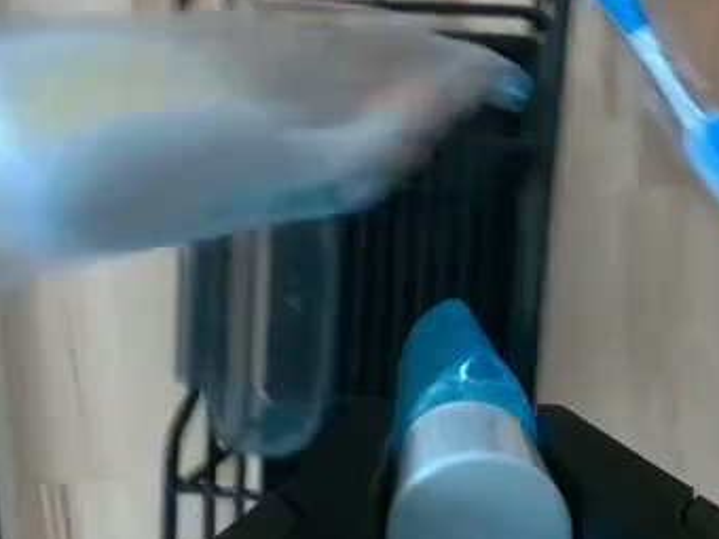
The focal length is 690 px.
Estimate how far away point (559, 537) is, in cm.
7.9
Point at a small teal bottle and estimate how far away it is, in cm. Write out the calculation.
Position in the image: (459, 438)
Opposite edges: (396, 465), (544, 465)
Size in the image = 544 - 396 = 148 px
True size ≈ 1.8 cm
Depth = focal length · true size / size in the image = 690 · 1.8 / 148 = 8.4 cm
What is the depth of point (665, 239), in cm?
21.9
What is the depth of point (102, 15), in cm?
23.5
